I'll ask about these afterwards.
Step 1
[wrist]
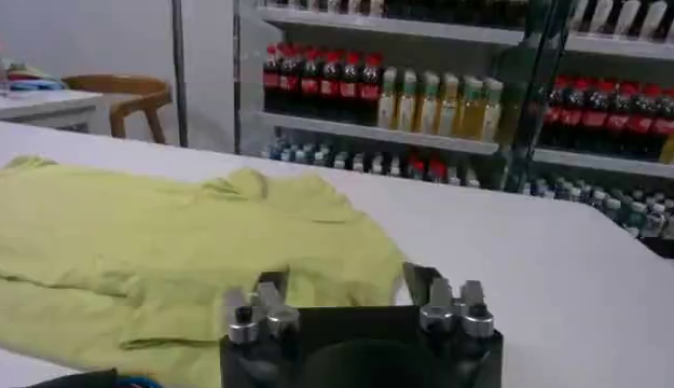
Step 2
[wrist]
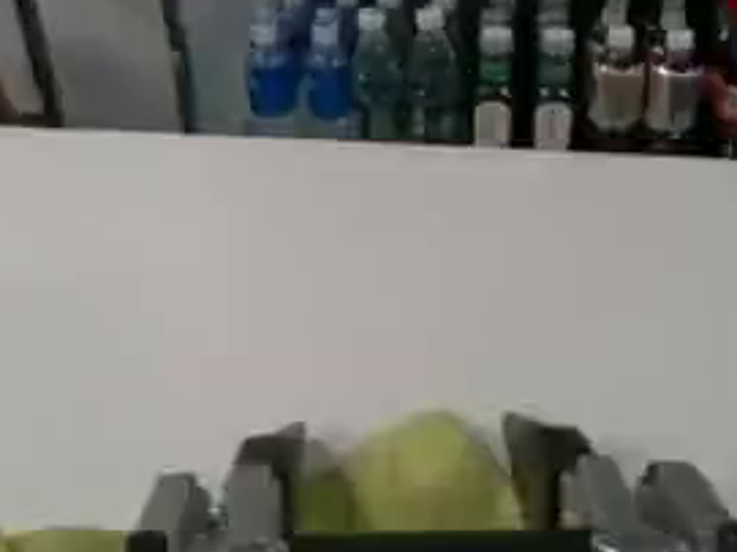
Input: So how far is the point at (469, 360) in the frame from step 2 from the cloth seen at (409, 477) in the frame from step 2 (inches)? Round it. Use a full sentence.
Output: The distance of the point at (469, 360) in the frame from step 2 from the cloth seen at (409, 477) in the frame from step 2 is about 2 inches.
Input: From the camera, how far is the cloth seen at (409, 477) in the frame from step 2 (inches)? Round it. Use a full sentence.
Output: The camera is separated from the cloth seen at (409, 477) in the frame from step 2 by 8 inches.
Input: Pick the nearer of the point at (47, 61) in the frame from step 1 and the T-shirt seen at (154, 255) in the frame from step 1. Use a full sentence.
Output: From the camera's viewpoint, the closer of the point at (47, 61) in the frame from step 1 and the T-shirt seen at (154, 255) in the frame from step 1 is the T-shirt seen at (154, 255) in the frame from step 1.
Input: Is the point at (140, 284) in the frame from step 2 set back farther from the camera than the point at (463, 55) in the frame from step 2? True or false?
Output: False.
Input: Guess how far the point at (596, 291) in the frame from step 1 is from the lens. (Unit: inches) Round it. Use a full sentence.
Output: Along the camera's viewing axis, the point at (596, 291) in the frame from step 1 is 13 inches out.
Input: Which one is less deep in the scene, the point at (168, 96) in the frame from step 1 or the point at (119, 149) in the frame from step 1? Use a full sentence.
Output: Depth-wise, of the point at (168, 96) in the frame from step 1 and the point at (119, 149) in the frame from step 1, the nearer is the point at (119, 149) in the frame from step 1.
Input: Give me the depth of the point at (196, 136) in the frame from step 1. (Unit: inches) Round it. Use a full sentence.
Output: From the look of it, the point at (196, 136) in the frame from step 1 is 81 inches from the camera.
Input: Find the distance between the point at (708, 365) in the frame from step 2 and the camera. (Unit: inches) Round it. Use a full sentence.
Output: The depth of the point at (708, 365) in the frame from step 2 is 10 inches.
